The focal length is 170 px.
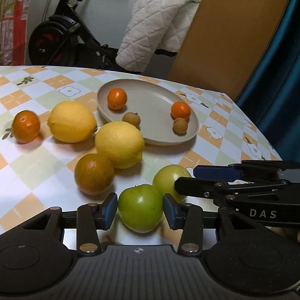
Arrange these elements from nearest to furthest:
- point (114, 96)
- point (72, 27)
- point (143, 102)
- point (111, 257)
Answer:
point (111, 257), point (114, 96), point (143, 102), point (72, 27)

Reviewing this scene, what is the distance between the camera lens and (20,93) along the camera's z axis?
0.256m

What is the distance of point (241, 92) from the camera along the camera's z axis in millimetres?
650

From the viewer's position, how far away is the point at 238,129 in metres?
0.436

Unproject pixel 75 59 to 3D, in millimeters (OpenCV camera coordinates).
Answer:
(-508, -637, 1006)

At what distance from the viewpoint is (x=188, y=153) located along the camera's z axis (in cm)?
29.1

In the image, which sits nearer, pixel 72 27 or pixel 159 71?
pixel 72 27

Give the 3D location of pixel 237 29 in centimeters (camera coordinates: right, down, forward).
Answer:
(34.4, -46.3, 47.6)

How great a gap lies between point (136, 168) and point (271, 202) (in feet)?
0.568

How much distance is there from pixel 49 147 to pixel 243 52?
0.722 meters

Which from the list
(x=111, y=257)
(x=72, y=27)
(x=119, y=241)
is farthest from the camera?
(x=72, y=27)

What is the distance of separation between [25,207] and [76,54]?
45.68 inches

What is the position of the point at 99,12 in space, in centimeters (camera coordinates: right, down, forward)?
(-36.4, -105.5, 95.6)

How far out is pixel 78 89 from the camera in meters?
0.318

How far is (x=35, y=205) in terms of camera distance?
14.8 centimetres

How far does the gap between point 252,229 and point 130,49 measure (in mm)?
831

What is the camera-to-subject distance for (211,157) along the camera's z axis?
0.306 metres

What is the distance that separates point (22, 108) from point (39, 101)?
3.6 centimetres

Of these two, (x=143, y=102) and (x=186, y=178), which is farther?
(x=143, y=102)

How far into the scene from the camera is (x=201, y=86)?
682mm

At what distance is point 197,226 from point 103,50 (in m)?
0.911

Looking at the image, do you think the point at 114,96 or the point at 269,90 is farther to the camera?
the point at 269,90

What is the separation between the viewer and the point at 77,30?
83.7 cm
